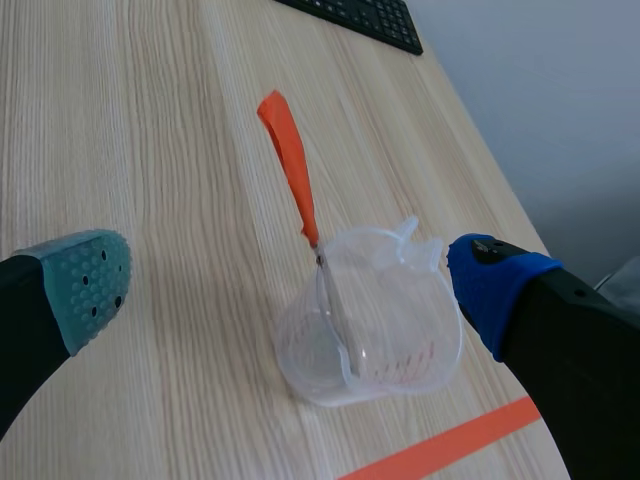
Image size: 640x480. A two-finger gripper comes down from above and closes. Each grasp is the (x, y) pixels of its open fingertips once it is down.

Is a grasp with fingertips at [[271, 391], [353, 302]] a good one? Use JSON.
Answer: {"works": true}

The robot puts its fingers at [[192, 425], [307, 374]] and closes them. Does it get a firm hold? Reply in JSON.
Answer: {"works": false, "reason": "finger_hits_object"}

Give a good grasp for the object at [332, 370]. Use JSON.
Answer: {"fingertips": [[264, 332], [352, 305]]}

